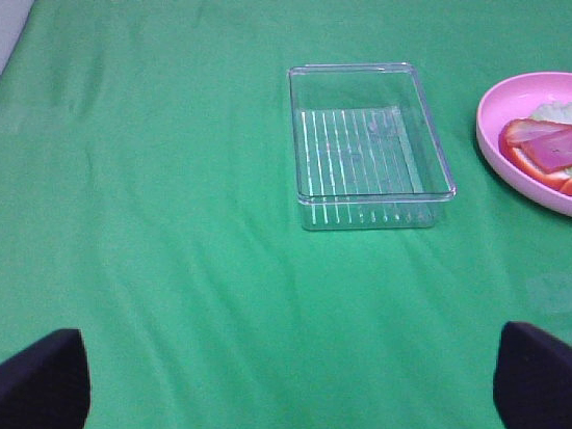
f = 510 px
<question>Quick check: fingertips to the plate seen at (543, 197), along the approach axis, how far? [cm] Round it. Return JSON.</question>
<answer>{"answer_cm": 34}</answer>
<question>Would the gripper still be short of the tray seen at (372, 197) after advancing 64 centimetres in the direction it points? Return JSON.</question>
<answer>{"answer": false}</answer>
<question>The gripper needs to line up with the plate; what side-to-side move does that take? [cm] Round it. Return JSON. Count right as positive.</question>
<answer>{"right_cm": 23}</answer>
<question>Quick one: lateral offset from the jaws to the tray? [cm] Round it. Return JSON. Positive means right.</question>
<answer>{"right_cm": 7}</answer>
